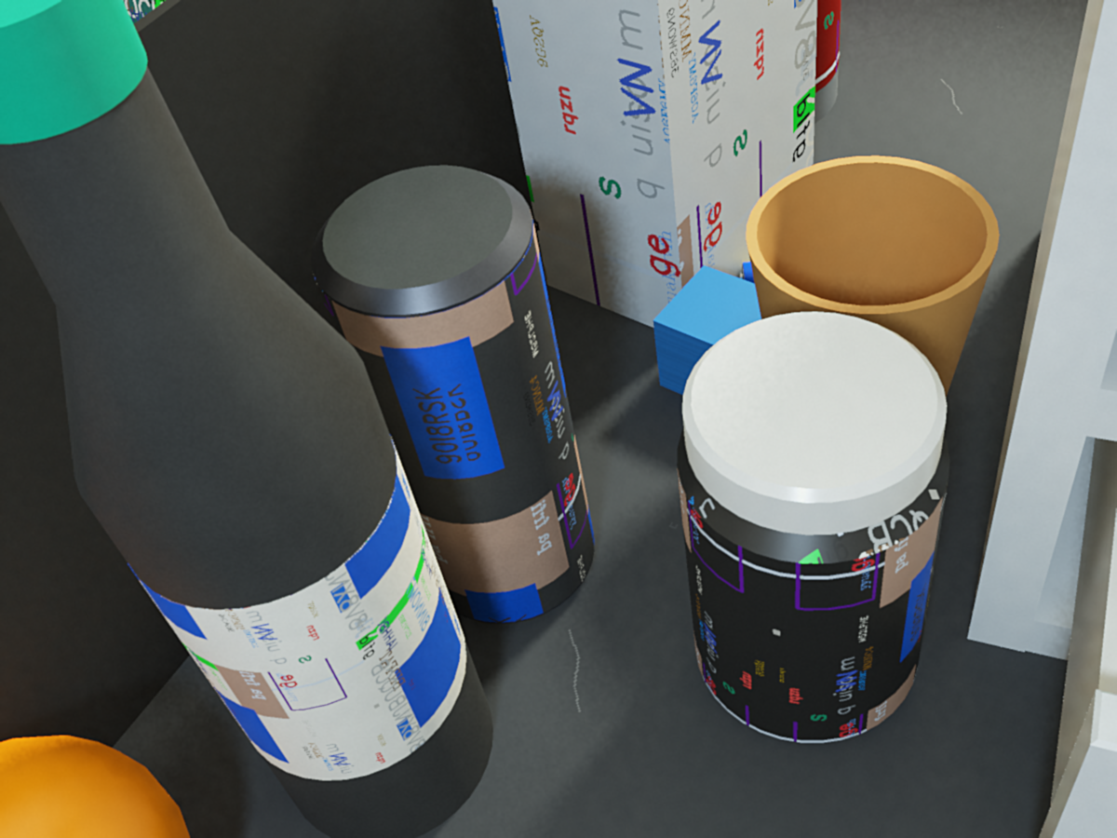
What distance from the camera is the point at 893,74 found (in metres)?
0.523

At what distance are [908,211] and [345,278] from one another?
0.179m

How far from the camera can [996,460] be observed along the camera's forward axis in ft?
1.232

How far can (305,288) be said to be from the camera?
1.196 ft

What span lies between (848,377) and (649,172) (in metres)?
0.142

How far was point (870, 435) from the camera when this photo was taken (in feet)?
0.823

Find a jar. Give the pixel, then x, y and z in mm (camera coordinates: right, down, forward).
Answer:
(812, 520), at (53, 21, 248)

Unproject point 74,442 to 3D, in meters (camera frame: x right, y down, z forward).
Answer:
(-0.089, 0.004, 0.221)

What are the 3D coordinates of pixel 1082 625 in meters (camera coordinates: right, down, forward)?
(0.129, 0.051, 0.293)

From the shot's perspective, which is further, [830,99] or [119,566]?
[830,99]

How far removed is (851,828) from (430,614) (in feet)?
0.404

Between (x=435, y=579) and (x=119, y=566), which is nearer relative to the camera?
(x=435, y=579)

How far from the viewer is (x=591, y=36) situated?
0.357 metres

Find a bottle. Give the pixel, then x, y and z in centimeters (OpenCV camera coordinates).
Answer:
(234, 444), at (-5.7, 0.5, 21.1)

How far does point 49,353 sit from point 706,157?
8.30 inches

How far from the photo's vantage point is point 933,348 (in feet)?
1.068

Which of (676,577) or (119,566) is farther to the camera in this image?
(676,577)

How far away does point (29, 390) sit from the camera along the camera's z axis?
287mm

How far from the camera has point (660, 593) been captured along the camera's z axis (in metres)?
0.360
